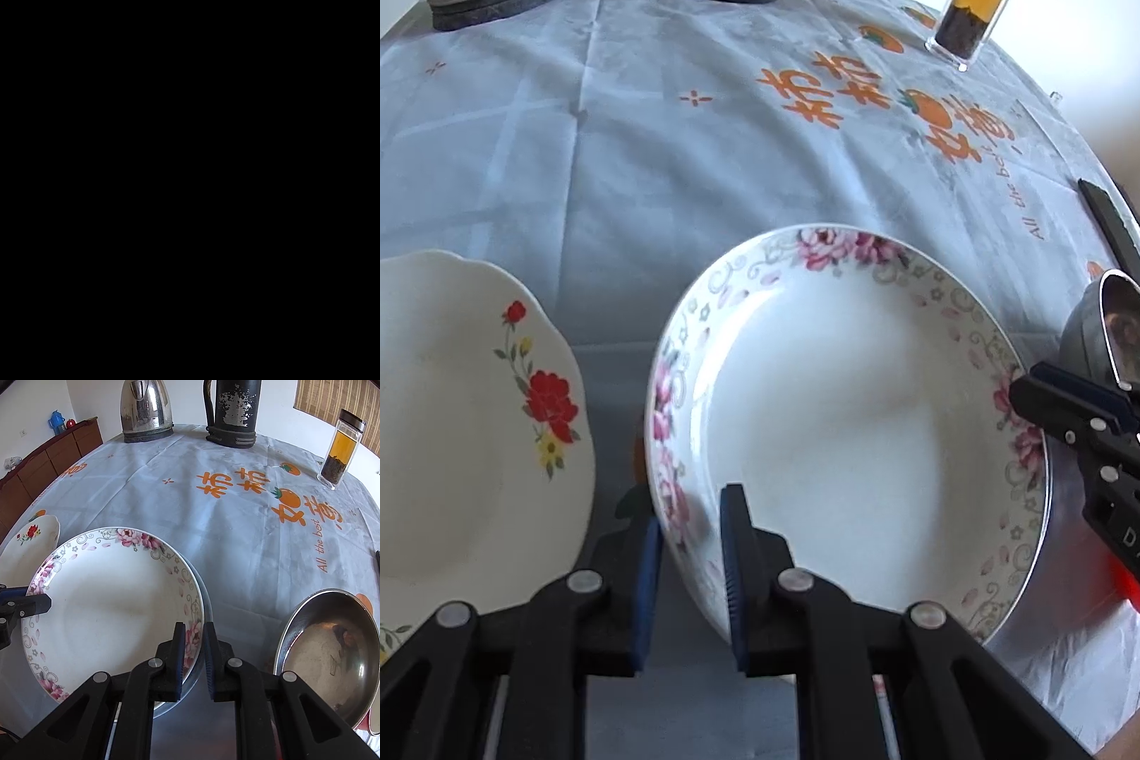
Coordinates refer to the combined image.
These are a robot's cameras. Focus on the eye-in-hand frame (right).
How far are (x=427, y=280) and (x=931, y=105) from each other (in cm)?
40.5

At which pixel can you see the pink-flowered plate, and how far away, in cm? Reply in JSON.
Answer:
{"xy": [847, 416], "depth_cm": 16.6}

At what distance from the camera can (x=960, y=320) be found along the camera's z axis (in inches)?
7.07

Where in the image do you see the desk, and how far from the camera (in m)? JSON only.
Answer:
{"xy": [635, 141], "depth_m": 0.216}

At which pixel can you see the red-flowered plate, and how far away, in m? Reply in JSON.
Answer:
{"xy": [424, 430], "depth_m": 0.138}

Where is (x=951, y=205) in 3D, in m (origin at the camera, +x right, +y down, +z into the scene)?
(0.135, -0.117, 0.258)

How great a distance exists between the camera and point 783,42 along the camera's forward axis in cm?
30.0

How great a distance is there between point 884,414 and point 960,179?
0.721 feet

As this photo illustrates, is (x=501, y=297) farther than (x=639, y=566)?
Yes

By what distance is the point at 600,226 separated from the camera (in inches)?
7.50

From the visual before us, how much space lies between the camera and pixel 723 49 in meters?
0.274

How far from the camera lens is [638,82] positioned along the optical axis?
239 millimetres

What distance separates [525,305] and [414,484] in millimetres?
90

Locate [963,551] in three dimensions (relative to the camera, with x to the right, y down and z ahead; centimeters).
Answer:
(8.9, 7.1, 16.0)

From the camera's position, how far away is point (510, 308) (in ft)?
0.454

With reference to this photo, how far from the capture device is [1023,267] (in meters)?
0.258

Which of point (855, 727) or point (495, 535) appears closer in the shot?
point (855, 727)

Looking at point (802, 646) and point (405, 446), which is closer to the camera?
point (802, 646)

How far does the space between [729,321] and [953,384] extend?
10.6 centimetres

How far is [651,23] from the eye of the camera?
0.279 m
